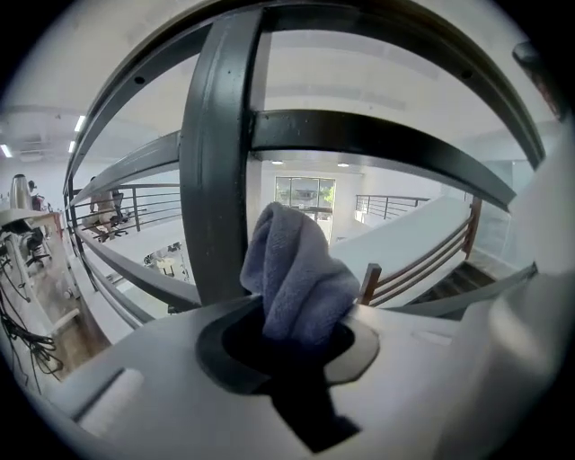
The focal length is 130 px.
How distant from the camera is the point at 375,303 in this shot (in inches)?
54.67

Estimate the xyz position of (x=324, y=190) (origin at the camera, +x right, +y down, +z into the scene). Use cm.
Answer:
(180.8, -192.6, 628.9)

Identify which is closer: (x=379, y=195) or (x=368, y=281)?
(x=368, y=281)

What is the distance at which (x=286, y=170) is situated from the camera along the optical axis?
6.20 metres

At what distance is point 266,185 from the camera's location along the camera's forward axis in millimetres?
6508

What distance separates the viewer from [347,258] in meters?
1.37

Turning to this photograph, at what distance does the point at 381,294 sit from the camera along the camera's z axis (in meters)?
1.36

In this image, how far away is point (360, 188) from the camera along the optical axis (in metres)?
5.82

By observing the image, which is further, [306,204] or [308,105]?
[306,204]

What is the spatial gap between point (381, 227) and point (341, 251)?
480 millimetres

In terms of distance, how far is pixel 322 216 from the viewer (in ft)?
21.78

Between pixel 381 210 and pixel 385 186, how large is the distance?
2.598ft

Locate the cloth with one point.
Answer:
[296, 274]

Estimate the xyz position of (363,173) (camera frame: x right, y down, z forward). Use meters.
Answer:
(3.392, -2.545, 5.354)

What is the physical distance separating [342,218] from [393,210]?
10.504ft

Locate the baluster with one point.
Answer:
(219, 163)

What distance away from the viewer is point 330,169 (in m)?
5.79

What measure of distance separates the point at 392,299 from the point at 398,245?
749mm

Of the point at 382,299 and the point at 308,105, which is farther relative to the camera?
the point at 308,105
